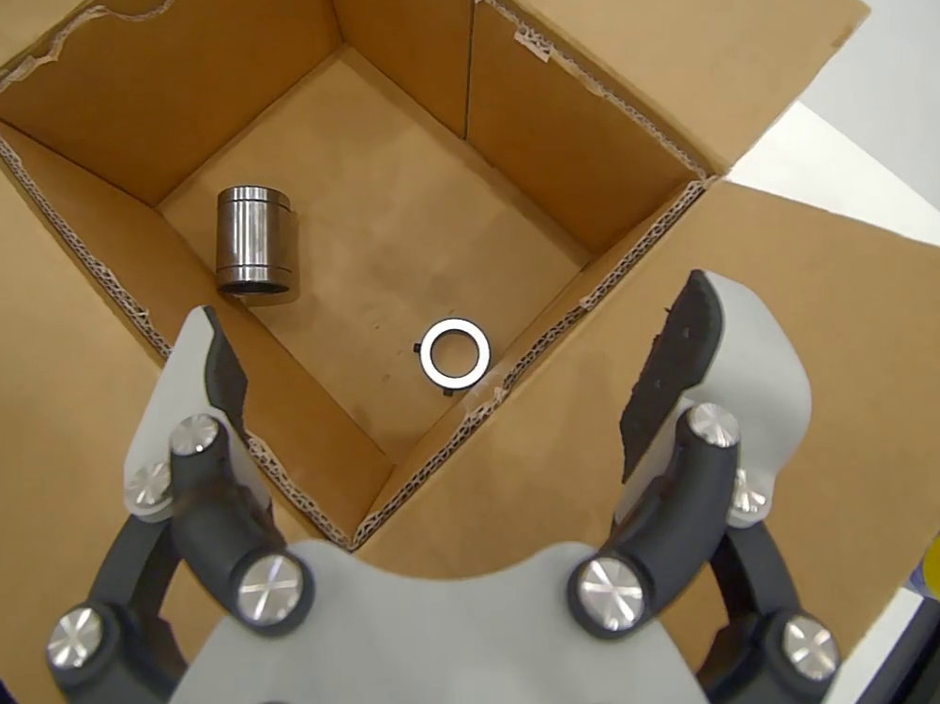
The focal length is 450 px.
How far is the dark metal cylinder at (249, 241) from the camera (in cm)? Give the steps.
Actual size ≈ 4.7 cm
Endpoints: (217, 241), (288, 241)
Size in the image = 288 - 217 = 71 px
Distance = focal length * actual size / size in the image = 450 * 4.7 / 71 = 29.8 cm
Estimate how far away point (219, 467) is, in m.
0.077
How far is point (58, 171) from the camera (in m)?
0.249
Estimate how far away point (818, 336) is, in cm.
14.4
